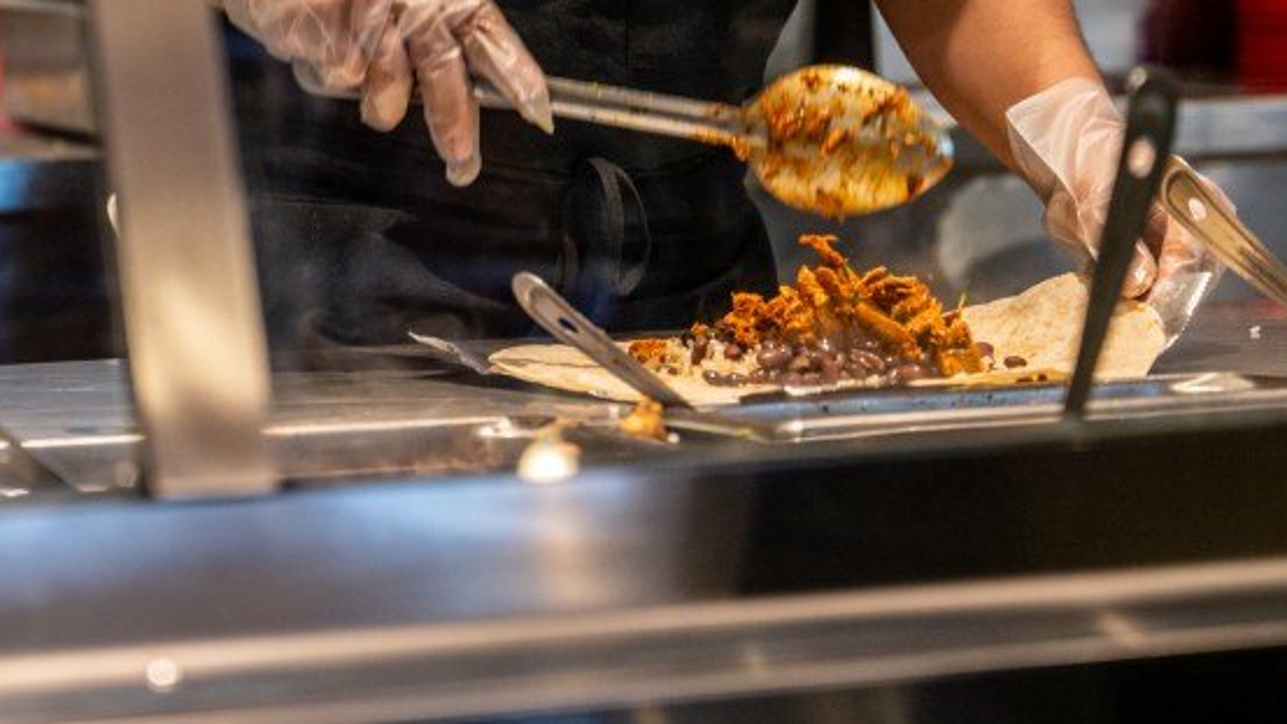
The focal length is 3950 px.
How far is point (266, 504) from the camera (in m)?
1.331
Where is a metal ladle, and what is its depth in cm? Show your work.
Position in the image: (792, 133)
Edges: (478, 87), (950, 157)
Apparent size = sqrt((950 - 478)^2 + (157 - 87)^2) = 477 px
Physical size ≈ 21.6 cm
Depth = focal length * physical size / apparent size = 3950 * 21.6 / 477 = 178.9 cm
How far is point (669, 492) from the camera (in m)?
1.361
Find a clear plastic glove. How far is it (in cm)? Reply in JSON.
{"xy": [382, 26], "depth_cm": 169.9}
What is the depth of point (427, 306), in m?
1.742
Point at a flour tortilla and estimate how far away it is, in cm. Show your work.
Position in the image: (994, 324)
Edges: (494, 368), (1162, 329)
Apparent size = sqrt((1162 - 494)^2 + (368 - 329)^2) = 669 px
Physical size ≈ 29.2 cm
Depth = focal length * physical size / apparent size = 3950 * 29.2 / 669 = 172.4 cm
